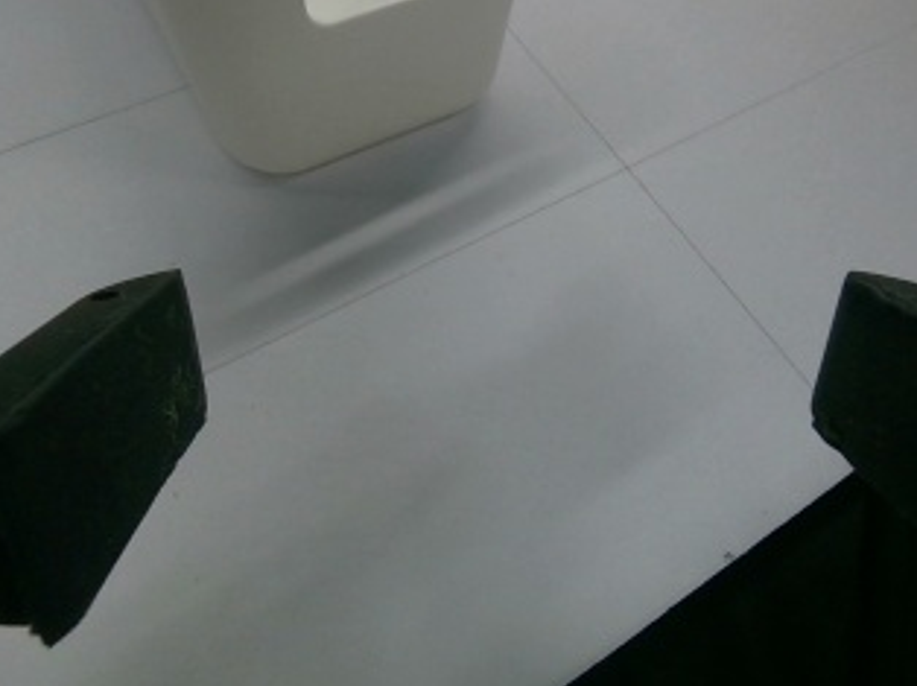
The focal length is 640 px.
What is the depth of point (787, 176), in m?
0.205
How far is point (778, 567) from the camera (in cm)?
15.3
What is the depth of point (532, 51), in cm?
21.9
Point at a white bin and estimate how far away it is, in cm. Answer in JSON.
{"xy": [331, 71], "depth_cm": 15.6}
